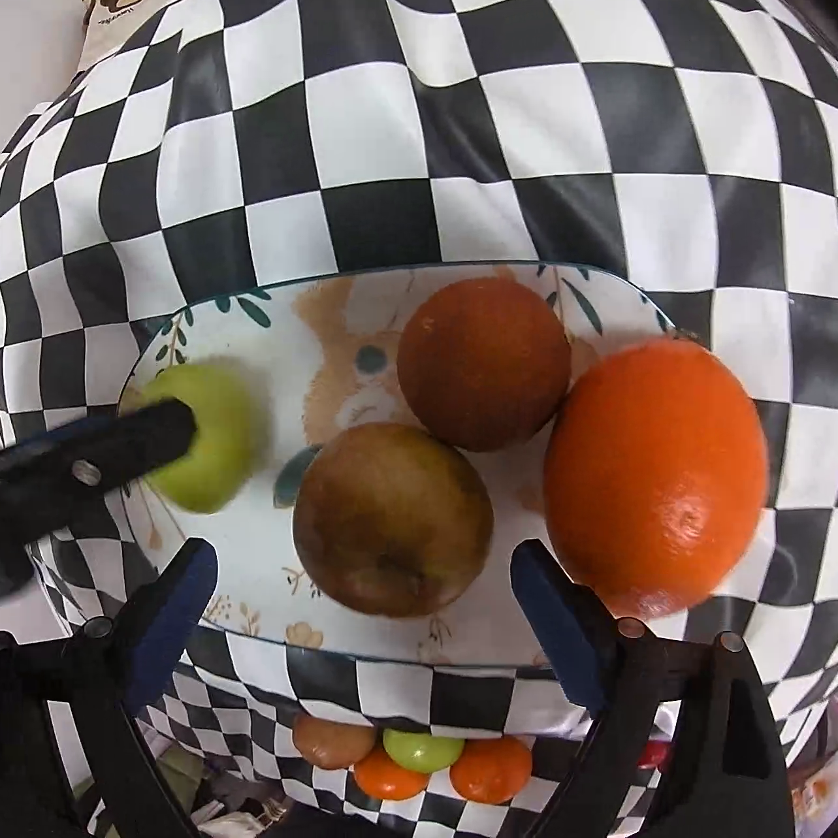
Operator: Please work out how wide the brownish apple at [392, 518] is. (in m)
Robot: Best guess: 0.063 meters.
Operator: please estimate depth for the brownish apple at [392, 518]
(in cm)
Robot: 11.1 centimeters, roughly.
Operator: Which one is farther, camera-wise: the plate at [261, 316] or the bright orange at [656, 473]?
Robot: It would be the plate.
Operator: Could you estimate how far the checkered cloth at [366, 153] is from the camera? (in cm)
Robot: The checkered cloth at [366, 153] sits about 11.2 centimeters away.
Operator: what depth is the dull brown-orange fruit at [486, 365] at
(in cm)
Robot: Somewhere near 10.2 centimeters.
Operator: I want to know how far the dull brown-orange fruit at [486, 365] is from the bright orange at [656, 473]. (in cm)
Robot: Roughly 5.3 centimeters.
